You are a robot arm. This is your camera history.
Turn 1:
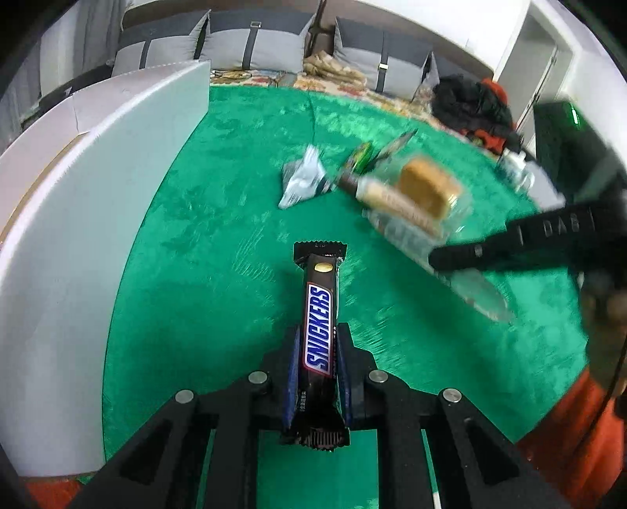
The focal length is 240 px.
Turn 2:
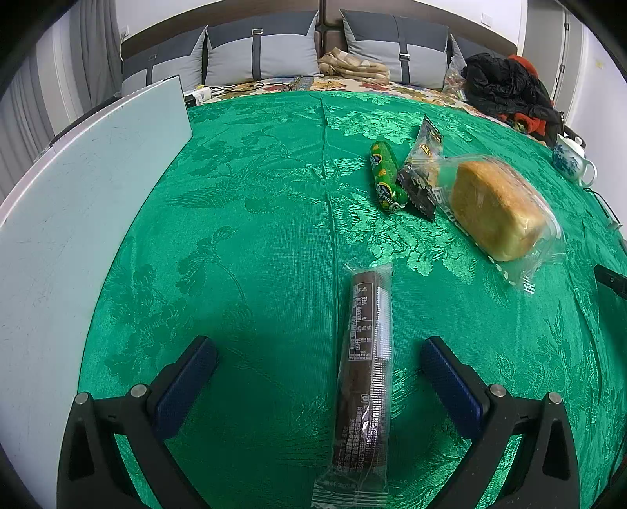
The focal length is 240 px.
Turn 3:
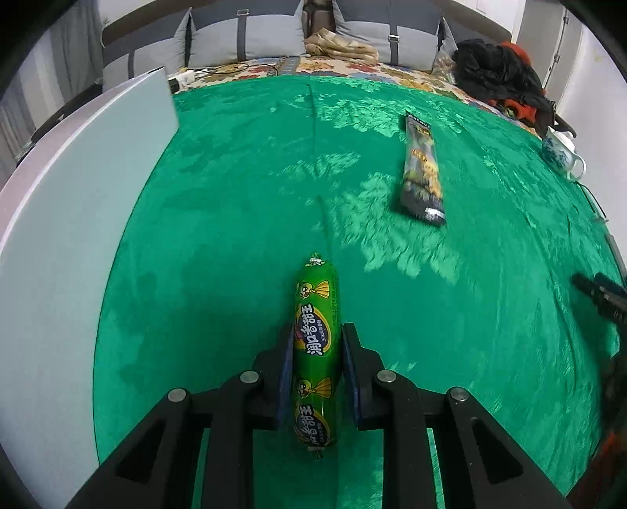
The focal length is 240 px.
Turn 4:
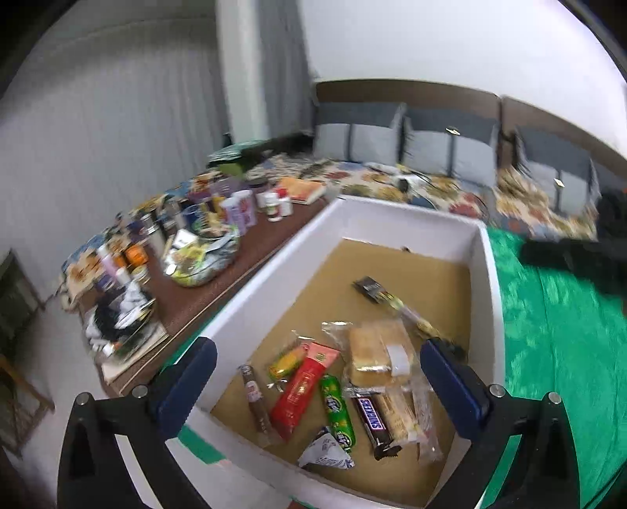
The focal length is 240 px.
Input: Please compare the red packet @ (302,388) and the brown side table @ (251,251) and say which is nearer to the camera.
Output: red packet
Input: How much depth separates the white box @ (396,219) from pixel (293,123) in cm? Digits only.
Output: 115
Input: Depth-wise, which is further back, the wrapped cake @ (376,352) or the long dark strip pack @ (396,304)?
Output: long dark strip pack
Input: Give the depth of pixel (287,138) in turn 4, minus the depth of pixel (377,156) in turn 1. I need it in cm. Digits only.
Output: 128
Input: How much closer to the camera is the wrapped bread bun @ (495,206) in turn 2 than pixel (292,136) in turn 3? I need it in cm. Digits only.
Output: 12
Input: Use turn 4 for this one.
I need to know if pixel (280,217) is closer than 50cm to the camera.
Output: no
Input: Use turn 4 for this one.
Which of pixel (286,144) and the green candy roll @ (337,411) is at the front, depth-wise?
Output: green candy roll @ (337,411)
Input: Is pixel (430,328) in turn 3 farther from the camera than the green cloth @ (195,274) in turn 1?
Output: no
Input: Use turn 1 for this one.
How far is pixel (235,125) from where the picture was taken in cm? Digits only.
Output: 31
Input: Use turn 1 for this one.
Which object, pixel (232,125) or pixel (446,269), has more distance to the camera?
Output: pixel (232,125)
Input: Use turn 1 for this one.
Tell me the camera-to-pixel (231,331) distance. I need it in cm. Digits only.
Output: 15
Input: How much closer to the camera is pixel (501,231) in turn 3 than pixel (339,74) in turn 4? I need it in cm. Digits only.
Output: 118
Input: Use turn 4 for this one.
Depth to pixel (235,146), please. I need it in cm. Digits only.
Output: 152
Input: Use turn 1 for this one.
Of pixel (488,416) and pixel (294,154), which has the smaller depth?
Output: pixel (488,416)
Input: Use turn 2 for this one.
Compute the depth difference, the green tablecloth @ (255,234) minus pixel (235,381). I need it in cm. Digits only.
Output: 6
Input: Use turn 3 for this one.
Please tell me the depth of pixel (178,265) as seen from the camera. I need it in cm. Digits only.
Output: 16
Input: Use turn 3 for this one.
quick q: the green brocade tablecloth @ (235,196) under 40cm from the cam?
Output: yes
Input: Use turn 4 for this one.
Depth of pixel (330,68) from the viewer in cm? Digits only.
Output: 137
